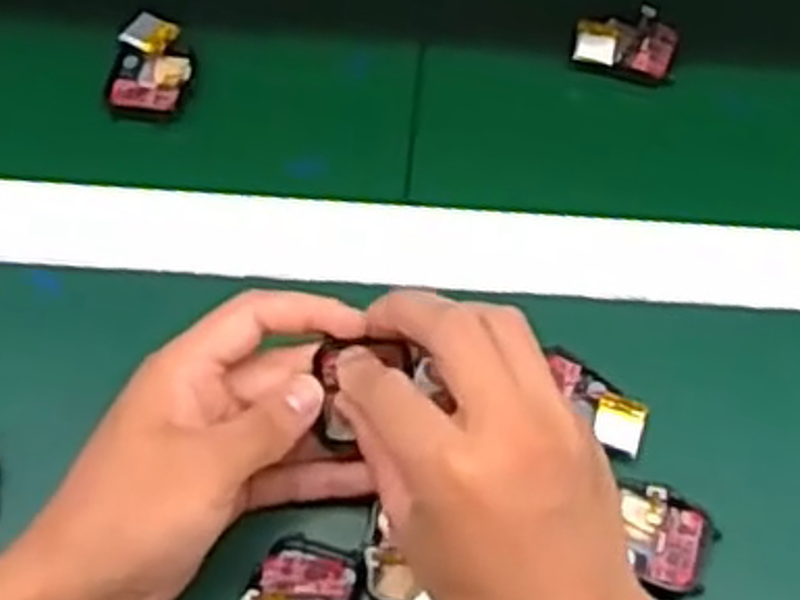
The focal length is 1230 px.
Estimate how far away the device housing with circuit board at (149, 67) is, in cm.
59.2
